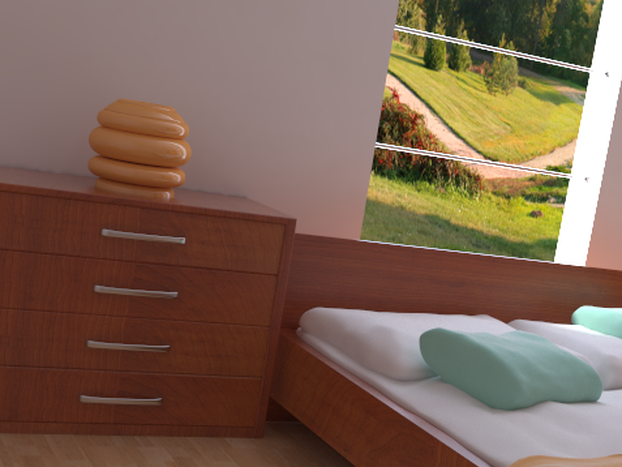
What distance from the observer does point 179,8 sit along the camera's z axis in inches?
132

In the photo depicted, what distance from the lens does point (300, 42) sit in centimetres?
351

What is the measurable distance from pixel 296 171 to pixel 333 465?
37.5 inches

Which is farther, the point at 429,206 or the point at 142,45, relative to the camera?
the point at 429,206

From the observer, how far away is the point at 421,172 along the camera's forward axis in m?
6.06

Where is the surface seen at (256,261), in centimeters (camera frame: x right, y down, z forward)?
(-14, 8, 313)

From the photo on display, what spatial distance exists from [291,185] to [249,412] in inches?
29.5

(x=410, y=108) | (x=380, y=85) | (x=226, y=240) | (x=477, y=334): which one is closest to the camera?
(x=477, y=334)

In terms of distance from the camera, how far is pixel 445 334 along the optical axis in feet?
9.13

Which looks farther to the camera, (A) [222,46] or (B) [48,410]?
(A) [222,46]

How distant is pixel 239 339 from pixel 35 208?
634 millimetres

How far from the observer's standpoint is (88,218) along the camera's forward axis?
2948 mm

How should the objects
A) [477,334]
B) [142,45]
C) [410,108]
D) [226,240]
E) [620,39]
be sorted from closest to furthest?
[477,334] < [226,240] < [142,45] < [620,39] < [410,108]

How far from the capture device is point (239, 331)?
315 cm

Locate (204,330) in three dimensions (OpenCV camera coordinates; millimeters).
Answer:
(-281, 259, 3110)

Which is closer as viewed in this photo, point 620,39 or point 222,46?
point 222,46

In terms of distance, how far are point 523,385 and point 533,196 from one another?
3697 millimetres

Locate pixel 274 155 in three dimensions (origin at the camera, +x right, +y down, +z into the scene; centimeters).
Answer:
(-11, -23, 354)

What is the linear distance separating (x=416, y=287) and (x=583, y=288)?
624 mm

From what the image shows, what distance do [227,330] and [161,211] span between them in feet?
1.22

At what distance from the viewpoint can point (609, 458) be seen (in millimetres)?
2310

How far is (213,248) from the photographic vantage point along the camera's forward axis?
10.1 feet

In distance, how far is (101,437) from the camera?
9.94 ft
